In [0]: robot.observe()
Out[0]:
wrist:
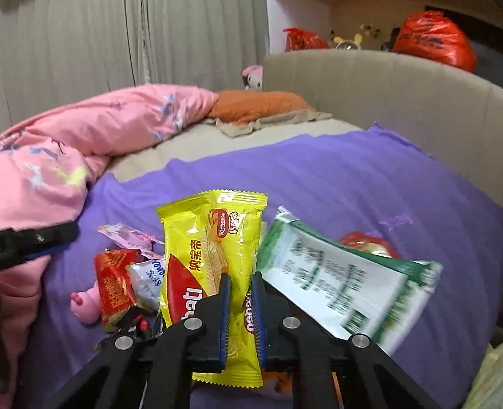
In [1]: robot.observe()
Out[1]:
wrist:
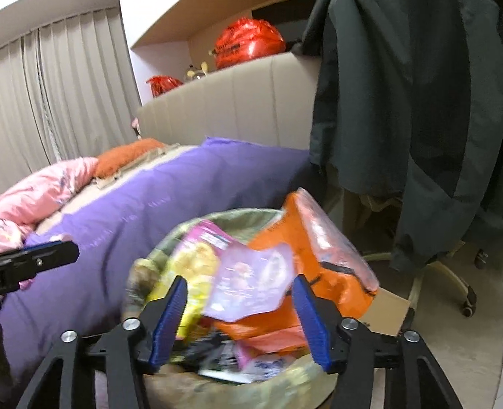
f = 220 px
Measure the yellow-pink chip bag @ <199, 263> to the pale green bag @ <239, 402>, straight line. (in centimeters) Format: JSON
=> {"estimate_cm": 14.7}
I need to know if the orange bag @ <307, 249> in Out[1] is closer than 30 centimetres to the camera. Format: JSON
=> {"estimate": true}
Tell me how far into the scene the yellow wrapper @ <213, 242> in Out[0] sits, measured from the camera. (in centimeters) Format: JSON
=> {"estimate_cm": 13.2}
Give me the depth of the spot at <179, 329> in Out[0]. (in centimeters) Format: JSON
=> {"estimate_cm": 6.9}
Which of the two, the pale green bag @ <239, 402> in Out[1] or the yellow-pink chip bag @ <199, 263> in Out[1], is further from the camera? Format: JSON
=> {"estimate": "yellow-pink chip bag"}
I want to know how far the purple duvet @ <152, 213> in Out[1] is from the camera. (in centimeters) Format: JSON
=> {"estimate_cm": 46.8}
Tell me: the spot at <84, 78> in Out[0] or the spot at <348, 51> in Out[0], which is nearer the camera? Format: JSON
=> {"estimate": "spot at <348, 51> in Out[0]"}
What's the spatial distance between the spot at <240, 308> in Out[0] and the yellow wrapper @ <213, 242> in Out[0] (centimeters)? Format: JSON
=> {"estimate_cm": 4.3}
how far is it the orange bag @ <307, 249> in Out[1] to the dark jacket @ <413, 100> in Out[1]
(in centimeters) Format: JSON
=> {"estimate_cm": 34.2}
